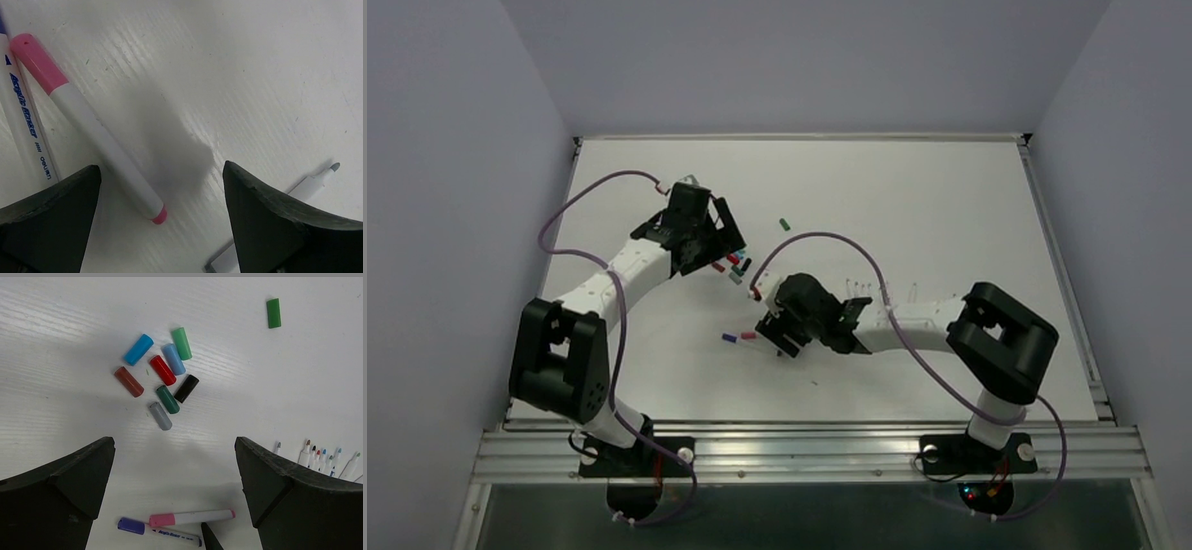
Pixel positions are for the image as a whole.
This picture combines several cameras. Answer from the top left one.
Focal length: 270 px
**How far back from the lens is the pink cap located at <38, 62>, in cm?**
About 12.8 centimeters.

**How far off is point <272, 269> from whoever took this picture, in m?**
Maybe 0.080 meters.

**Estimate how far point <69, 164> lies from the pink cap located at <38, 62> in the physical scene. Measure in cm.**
I'd say 5.4 centimeters.

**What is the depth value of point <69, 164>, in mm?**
Estimated at 144 millimeters.

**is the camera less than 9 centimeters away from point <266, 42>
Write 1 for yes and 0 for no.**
0

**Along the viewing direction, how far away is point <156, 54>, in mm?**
Point <156, 54> sits about 147 millimeters away.

